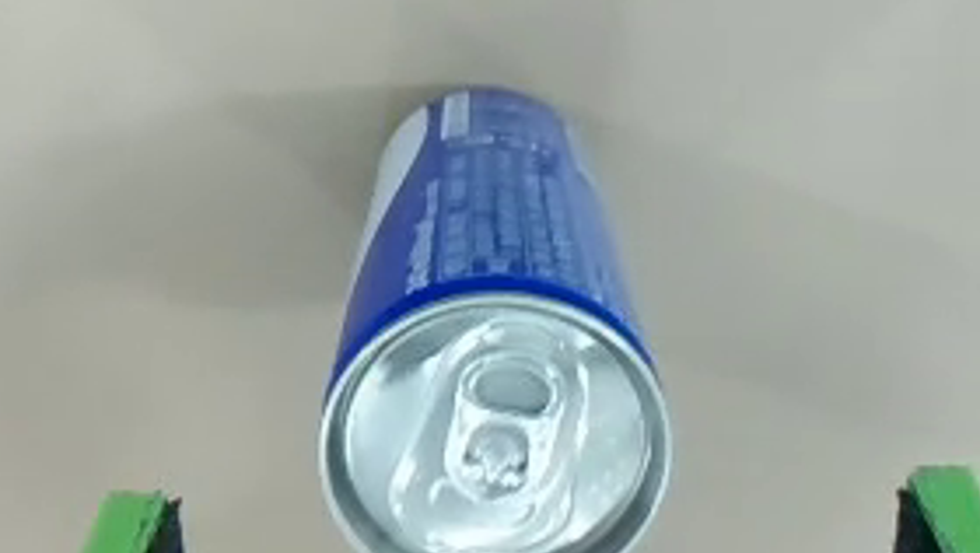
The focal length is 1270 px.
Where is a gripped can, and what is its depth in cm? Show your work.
Position in the image: (495, 428)
Opposite edges: (341, 346), (645, 346)
Size in pixels = 645 − 341 = 304 px
Real size ≈ 4.3 cm
Distance = focal length × real size ÷ size in pixels = 1270 × 4.3 ÷ 304 = 18.0 cm
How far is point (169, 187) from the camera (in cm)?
30.1
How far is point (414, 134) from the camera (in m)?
0.282
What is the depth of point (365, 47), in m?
0.296
